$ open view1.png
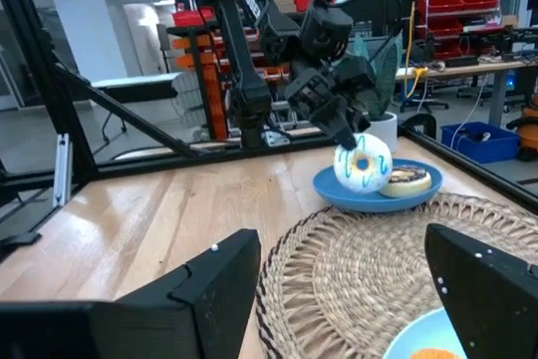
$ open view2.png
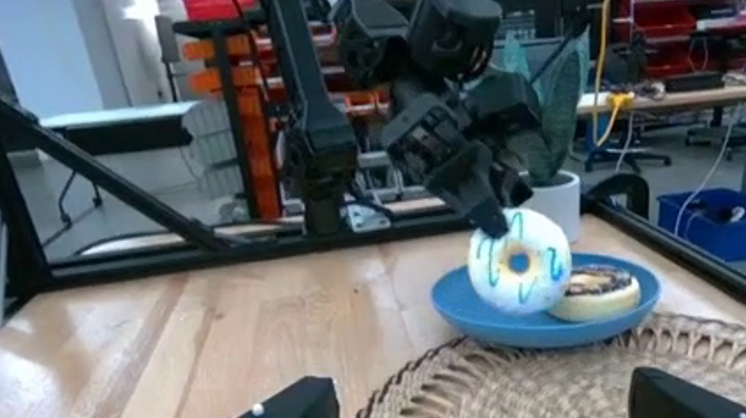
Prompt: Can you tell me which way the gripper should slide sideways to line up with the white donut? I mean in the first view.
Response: right

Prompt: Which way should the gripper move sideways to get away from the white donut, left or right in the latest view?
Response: left

